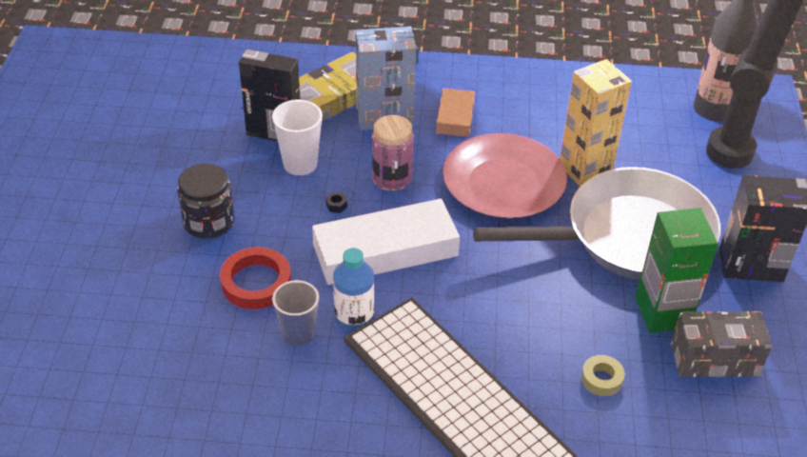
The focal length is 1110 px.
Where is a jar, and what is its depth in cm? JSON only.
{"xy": [392, 152], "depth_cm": 181.6}
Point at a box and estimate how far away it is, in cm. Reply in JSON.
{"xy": [389, 238], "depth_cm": 174.4}
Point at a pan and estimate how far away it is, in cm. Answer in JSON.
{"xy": [616, 216], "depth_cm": 184.7}
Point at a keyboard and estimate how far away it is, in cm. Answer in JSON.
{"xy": [450, 387], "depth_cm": 158.2}
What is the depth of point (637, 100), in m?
2.069
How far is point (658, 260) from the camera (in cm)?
160.8
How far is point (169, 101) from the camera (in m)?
2.040
